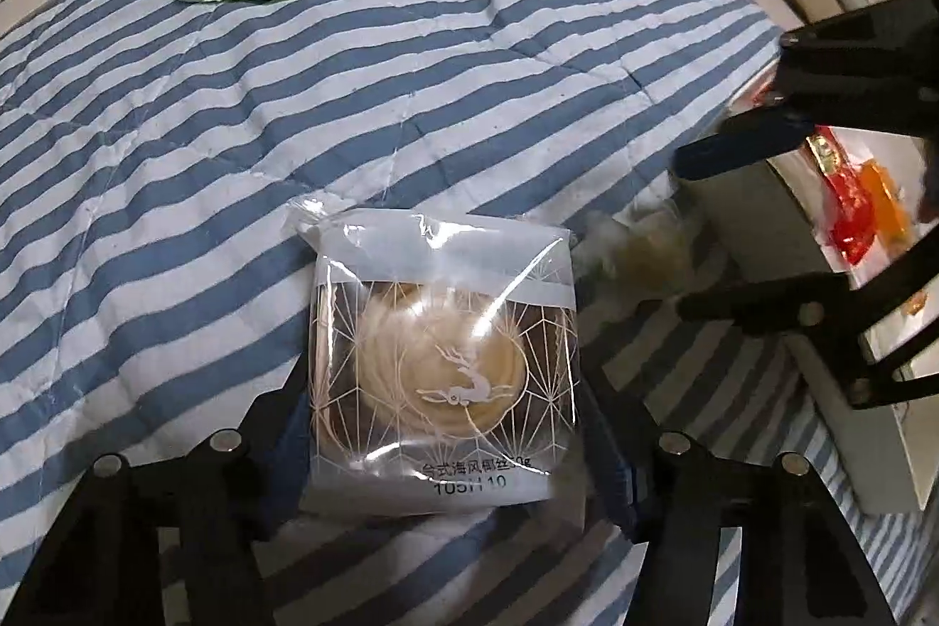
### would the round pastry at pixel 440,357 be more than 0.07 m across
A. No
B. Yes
A. No

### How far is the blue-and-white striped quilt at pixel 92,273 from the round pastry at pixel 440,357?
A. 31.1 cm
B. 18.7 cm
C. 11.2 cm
C. 11.2 cm

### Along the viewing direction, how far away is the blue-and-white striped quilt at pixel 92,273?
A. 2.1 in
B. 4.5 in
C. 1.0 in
B. 4.5 in

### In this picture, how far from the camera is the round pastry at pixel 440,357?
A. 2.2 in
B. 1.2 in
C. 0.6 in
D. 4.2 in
D. 4.2 in

